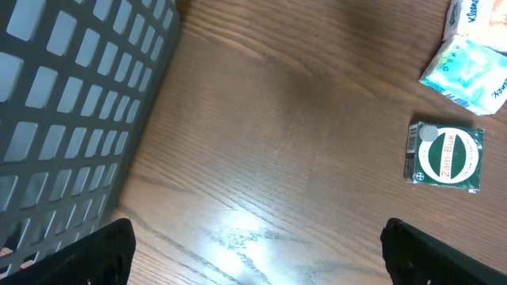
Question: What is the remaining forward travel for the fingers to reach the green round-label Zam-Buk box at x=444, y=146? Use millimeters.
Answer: 159 mm along the approach axis.

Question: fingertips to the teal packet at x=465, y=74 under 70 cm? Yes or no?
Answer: Yes

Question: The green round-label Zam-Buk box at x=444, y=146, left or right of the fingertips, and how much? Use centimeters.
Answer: Close to 19.2 cm right.

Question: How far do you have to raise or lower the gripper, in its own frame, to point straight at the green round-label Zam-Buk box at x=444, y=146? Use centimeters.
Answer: Move 4.4 cm down.

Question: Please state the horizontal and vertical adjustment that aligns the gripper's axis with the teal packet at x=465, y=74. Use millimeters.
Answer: It's 211 mm right and 22 mm up in the gripper's frame.

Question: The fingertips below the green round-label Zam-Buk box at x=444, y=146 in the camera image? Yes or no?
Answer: Yes.

